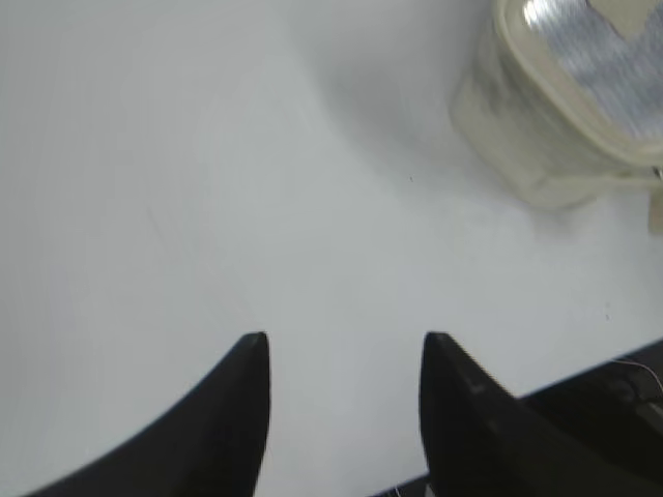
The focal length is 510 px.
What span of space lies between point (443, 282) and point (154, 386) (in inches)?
9.48

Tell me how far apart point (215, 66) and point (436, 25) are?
196mm

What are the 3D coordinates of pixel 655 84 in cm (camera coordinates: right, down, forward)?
(17.7, -8.1, 28.2)

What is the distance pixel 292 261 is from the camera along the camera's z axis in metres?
0.413

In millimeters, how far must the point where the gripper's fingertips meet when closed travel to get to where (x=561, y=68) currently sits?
241

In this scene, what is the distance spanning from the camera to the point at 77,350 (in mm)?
409

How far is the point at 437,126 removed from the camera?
1.406 feet

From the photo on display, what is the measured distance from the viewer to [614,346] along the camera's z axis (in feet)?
1.275

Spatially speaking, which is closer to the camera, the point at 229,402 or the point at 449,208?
the point at 229,402

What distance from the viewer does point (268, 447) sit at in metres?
0.387

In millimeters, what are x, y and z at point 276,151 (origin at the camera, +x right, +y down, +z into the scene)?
(-47, -68, 432)

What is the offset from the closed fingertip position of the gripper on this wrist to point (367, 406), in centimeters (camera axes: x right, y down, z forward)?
(2.5, 10.2, 26.9)

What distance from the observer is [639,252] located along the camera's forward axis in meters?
0.401

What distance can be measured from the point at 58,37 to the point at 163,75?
0.346 ft

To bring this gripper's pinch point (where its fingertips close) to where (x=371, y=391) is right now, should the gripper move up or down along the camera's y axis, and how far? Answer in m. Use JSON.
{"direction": "down", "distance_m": 0.091}

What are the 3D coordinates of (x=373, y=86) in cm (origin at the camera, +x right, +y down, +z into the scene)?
(3.6, -12.4, 43.8)

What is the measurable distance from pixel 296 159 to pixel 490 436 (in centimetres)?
36.9

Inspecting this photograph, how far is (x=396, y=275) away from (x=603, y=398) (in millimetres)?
180

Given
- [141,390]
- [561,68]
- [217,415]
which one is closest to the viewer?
[217,415]

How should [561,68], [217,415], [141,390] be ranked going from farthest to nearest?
[141,390], [561,68], [217,415]

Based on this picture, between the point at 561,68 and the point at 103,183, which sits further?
the point at 103,183

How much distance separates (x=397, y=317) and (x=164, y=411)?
195 mm

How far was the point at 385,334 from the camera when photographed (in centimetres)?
39.9

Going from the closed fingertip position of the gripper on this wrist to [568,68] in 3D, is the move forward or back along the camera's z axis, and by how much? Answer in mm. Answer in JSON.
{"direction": "forward", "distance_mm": 165}

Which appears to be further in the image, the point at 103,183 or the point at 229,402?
the point at 103,183

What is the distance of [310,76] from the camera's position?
443mm

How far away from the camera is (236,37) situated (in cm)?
45.3
